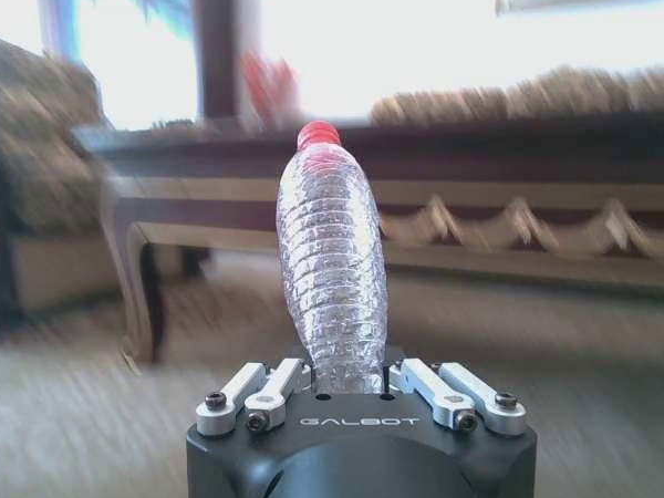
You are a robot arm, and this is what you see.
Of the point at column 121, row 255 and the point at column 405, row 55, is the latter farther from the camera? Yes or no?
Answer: yes
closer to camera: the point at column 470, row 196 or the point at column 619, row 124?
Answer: the point at column 619, row 124
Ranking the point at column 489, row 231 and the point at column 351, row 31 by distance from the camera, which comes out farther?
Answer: the point at column 351, row 31
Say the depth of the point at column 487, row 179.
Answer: about 55.3 cm
